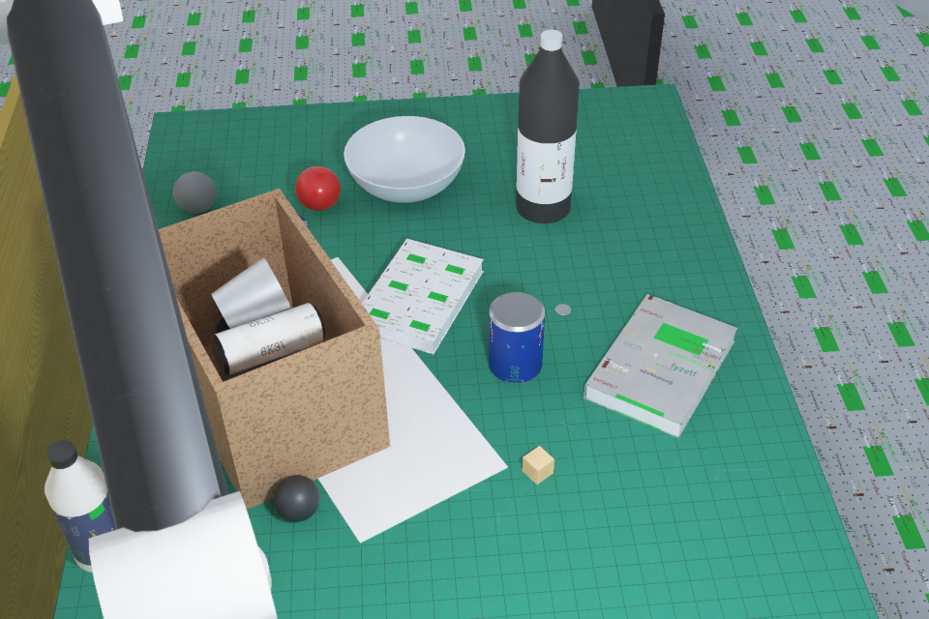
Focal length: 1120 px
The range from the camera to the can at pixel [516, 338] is 1.47 m.
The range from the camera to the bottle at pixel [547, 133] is 1.66 m.
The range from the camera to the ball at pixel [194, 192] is 1.76 m.
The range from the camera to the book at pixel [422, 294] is 1.63 m.
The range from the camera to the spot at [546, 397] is 1.52 m.
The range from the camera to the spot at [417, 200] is 1.78 m.
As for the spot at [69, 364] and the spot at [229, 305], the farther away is the spot at [69, 364].
